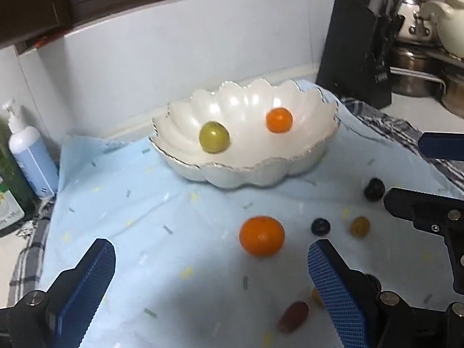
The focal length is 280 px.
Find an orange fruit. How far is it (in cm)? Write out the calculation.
Position in the image: (260, 234)
Edge pixels: (239, 236), (284, 236)
Size in the image = 284 - 239 = 45 px
True size ≈ 4.5 cm
Depth = focal length · true size / size in the image = 280 · 4.5 / 45 = 28.0 cm
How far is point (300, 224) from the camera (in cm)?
29.8
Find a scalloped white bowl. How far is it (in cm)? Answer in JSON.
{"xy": [240, 111], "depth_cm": 50.9}
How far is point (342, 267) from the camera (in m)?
0.09
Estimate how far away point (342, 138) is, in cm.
41.6
